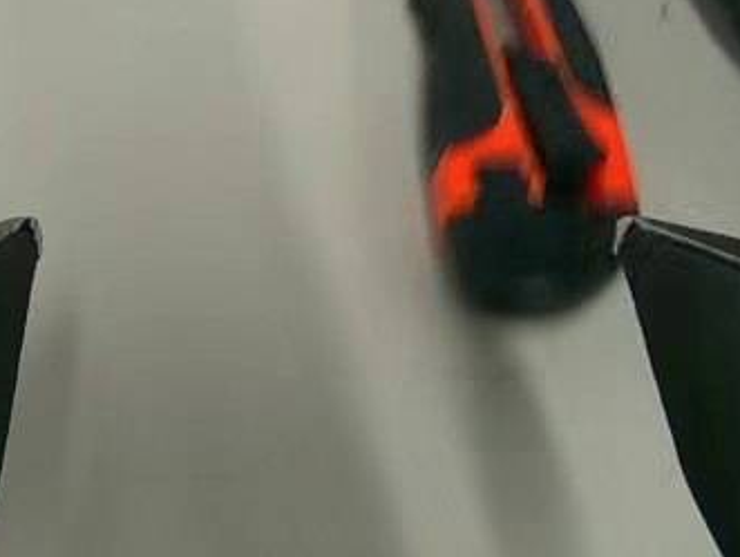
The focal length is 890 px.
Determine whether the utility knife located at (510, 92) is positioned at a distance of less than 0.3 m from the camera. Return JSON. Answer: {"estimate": true}
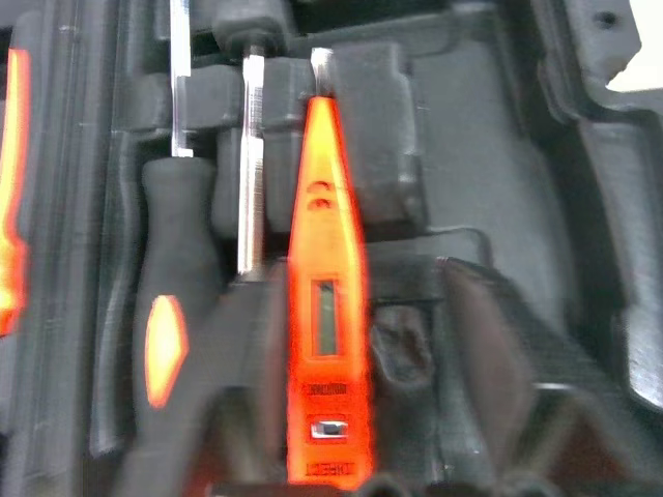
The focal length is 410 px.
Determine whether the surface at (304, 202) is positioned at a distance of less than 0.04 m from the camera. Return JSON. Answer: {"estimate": false}
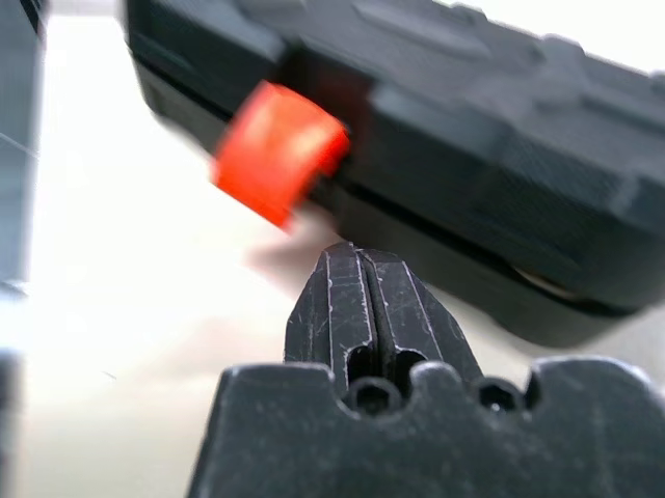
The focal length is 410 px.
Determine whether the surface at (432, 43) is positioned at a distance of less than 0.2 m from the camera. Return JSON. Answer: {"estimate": true}
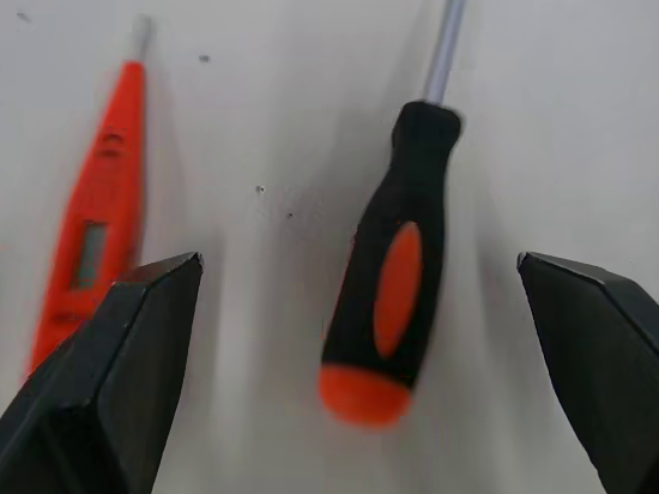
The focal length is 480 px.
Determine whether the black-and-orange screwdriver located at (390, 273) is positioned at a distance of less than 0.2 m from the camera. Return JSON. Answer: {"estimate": true}
